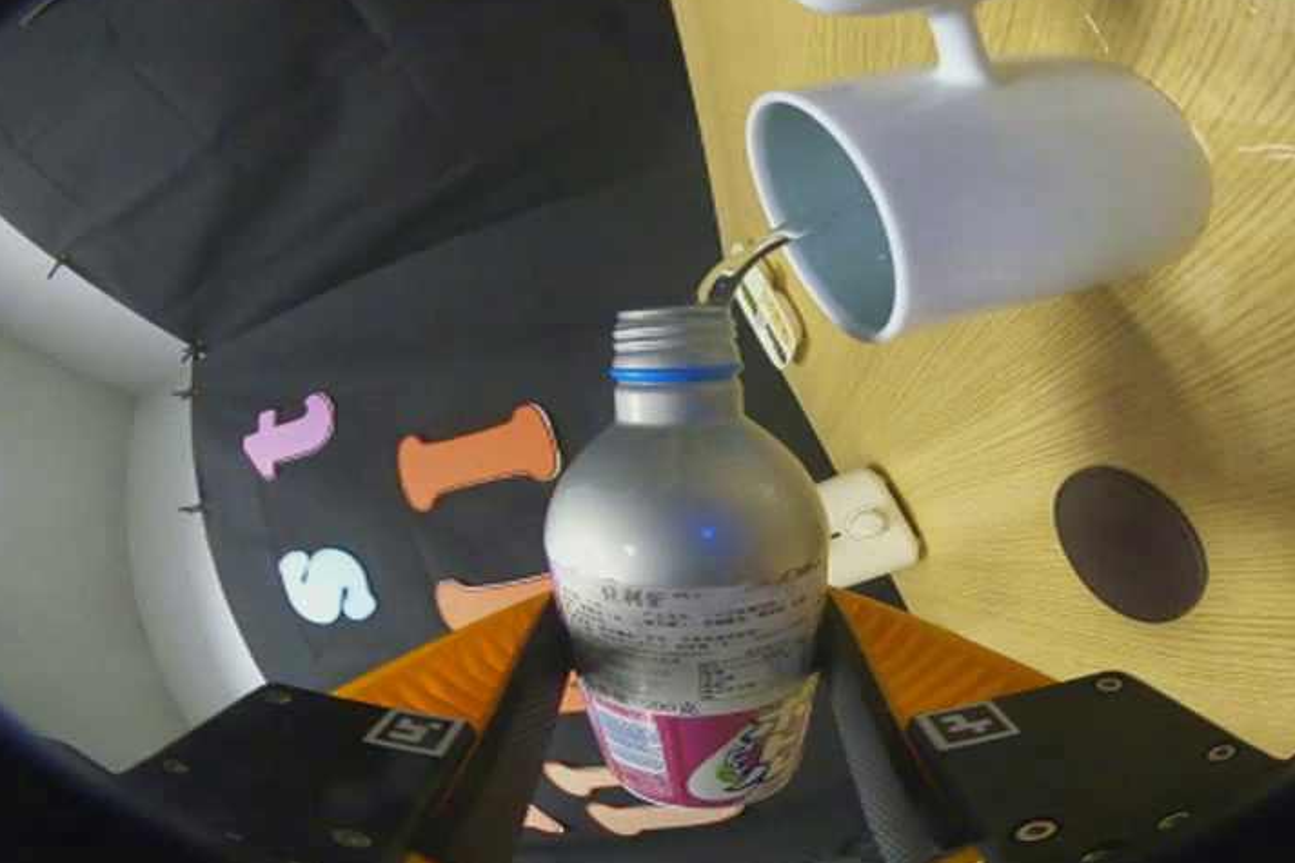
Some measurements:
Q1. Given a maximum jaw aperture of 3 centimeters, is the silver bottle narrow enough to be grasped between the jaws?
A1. nope

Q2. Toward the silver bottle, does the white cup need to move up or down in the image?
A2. down

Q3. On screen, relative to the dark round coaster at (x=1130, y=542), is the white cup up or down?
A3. up

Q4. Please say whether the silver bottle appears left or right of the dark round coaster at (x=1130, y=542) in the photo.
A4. left

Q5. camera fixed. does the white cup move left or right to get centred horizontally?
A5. left

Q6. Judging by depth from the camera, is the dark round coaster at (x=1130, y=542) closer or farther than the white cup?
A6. farther

